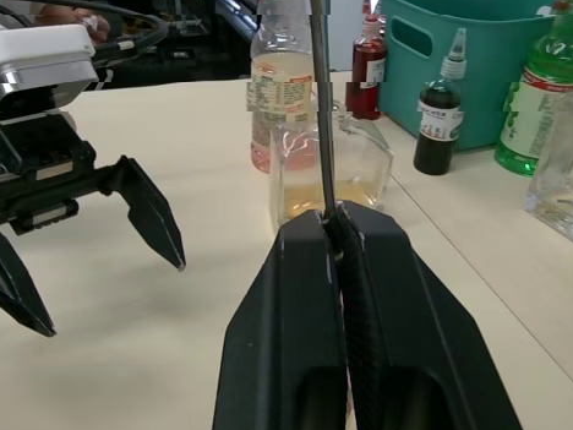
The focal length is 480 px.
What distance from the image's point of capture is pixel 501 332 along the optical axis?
1.099 ft

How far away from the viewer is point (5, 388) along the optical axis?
10.90 inches

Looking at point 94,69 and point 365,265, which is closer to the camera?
point 365,265

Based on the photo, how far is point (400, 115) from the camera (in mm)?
546

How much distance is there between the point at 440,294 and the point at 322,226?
26 mm

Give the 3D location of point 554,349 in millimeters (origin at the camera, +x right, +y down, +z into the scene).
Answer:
(178, 89, 324)

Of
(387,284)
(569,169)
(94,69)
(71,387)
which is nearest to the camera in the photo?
(387,284)

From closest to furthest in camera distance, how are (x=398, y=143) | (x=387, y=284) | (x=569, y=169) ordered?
(x=387, y=284) → (x=569, y=169) → (x=398, y=143)

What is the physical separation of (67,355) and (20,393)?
0.031 metres

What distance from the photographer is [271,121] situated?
43.8cm

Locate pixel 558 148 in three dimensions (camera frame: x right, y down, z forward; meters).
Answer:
(0.239, -0.058, 0.418)

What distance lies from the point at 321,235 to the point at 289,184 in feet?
0.989

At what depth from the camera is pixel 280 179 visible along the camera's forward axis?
37.2 cm

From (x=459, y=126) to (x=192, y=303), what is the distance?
0.302 meters

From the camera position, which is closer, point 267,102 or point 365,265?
point 365,265

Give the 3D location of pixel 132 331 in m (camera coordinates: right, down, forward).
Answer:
(-0.100, 0.075, 0.314)

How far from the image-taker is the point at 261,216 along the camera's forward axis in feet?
1.379

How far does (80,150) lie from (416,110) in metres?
0.375

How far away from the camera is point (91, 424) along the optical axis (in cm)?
26.5

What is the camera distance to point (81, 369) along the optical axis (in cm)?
29.0

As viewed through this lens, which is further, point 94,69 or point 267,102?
point 267,102

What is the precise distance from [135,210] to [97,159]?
20.4cm

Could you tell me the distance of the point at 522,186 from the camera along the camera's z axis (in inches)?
18.97
